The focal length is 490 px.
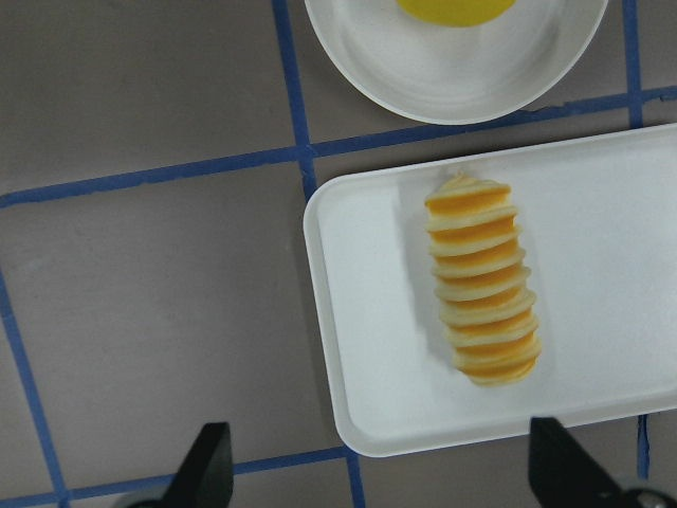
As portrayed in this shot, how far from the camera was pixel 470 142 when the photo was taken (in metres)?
0.35

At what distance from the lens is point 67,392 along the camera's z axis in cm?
37.7

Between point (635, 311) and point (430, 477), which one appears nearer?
point (635, 311)

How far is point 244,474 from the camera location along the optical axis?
39.7 centimetres

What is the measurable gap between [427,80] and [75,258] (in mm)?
282

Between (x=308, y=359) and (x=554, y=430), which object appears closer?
(x=554, y=430)

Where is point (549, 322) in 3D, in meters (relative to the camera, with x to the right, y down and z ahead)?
(0.158, 0.055, 0.376)

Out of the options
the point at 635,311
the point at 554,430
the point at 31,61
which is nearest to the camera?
the point at 554,430

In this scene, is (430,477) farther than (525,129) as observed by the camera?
Yes

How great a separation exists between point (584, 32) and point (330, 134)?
17.7 centimetres

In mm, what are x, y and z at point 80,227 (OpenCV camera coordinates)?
(-190, -17, 352)

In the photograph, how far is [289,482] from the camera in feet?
1.31

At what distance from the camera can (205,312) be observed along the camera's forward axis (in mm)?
368

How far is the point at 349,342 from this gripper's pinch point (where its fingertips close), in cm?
21.6

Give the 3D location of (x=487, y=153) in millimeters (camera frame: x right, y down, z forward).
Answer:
(98, -66, 336)

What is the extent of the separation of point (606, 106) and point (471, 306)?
0.17 m

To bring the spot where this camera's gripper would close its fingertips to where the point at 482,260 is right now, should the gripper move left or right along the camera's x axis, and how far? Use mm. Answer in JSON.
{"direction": "right", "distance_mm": 80}

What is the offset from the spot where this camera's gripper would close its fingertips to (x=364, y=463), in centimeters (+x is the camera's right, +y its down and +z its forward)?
(0.5, 11.3, 23.9)

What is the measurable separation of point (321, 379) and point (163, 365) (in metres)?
0.12

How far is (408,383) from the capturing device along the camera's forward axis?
15.13 inches

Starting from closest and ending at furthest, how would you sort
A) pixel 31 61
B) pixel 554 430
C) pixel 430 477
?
1. pixel 554 430
2. pixel 31 61
3. pixel 430 477

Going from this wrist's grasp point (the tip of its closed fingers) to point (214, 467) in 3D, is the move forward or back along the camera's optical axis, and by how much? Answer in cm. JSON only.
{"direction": "back", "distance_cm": 3.3}

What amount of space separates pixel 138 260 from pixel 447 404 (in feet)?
0.86

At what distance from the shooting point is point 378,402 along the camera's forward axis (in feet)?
1.27

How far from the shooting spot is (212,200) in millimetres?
351

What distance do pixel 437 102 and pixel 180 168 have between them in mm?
185

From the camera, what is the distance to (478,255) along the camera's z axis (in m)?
0.32
